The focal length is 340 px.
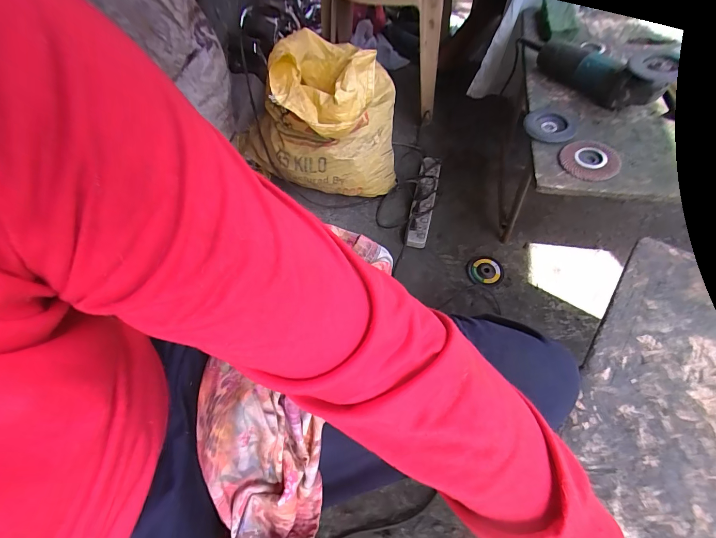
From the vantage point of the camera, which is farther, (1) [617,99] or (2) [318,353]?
(1) [617,99]

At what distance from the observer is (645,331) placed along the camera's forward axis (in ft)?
1.376

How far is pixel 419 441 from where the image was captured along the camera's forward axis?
0.225 metres

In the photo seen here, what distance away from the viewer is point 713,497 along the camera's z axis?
33.7 centimetres

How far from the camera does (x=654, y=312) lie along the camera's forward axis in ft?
1.404

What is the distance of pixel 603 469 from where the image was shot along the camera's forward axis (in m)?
0.361

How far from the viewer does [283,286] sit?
0.152 metres

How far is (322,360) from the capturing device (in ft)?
0.572

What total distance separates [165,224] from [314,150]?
870 millimetres

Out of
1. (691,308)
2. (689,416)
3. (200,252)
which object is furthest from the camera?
(691,308)

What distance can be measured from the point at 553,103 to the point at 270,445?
776 millimetres

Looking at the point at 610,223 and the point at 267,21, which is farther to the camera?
the point at 267,21

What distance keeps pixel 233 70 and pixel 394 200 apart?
95.8 cm

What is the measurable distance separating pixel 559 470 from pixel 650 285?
14.45 inches

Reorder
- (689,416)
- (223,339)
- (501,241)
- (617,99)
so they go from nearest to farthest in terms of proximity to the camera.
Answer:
(223,339) < (689,416) < (617,99) < (501,241)

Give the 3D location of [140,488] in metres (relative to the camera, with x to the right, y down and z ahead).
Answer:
(-0.159, 0.160, 0.245)

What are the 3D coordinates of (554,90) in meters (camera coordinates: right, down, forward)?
(0.413, -0.375, 0.707)

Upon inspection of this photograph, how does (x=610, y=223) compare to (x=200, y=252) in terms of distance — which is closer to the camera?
(x=200, y=252)

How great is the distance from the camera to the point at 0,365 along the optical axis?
0.372ft

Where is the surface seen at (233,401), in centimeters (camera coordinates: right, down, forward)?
(-8.8, 9.4, 23.9)

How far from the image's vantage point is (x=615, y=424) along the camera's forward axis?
0.377 meters

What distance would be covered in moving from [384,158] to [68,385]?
975 mm
